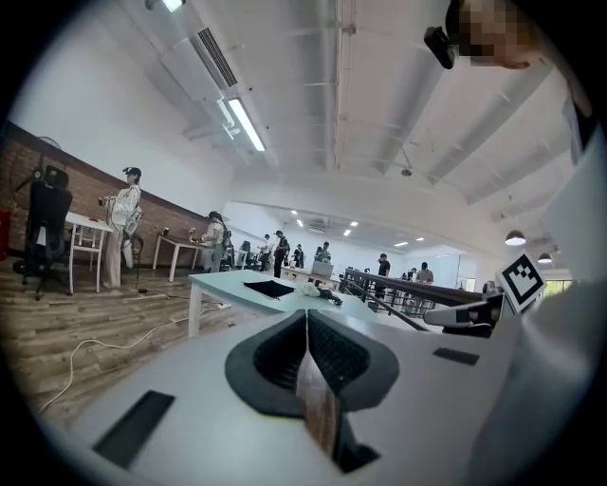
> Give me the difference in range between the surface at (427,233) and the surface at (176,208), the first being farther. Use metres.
approximately 0.5 m
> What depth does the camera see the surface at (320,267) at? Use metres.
approximately 2.8 m
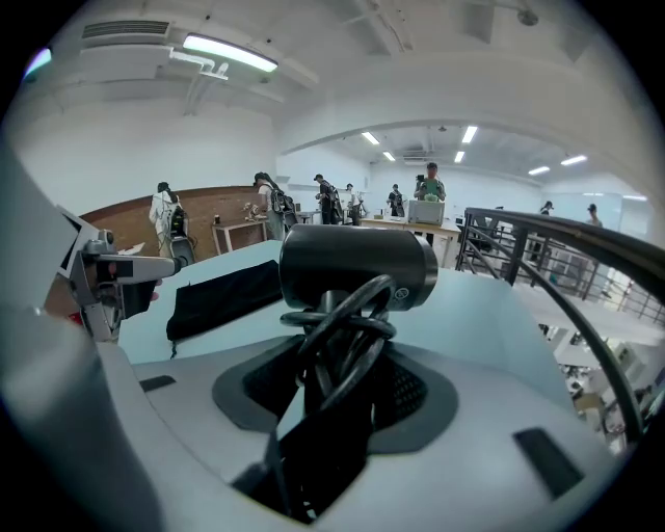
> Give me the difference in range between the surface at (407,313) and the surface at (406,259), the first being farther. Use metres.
approximately 0.2 m
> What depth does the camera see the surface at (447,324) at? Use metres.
approximately 0.3 m
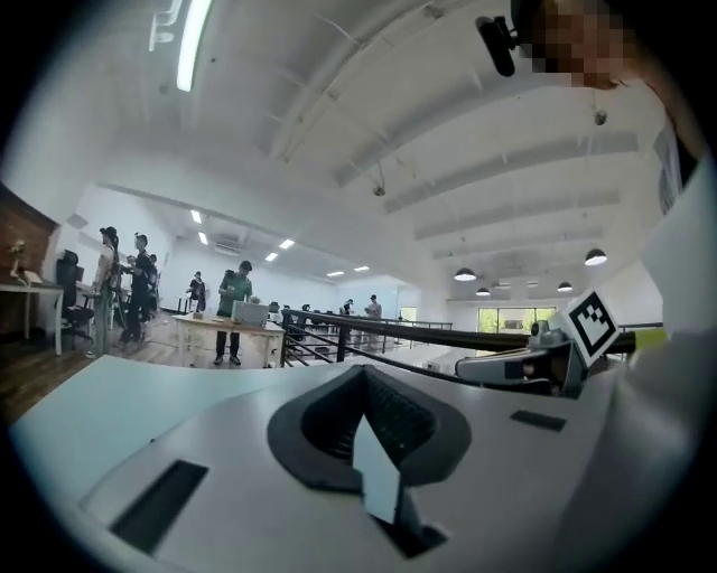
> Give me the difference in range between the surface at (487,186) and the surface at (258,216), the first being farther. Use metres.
approximately 0.4 m
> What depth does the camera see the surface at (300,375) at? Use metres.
approximately 0.7 m
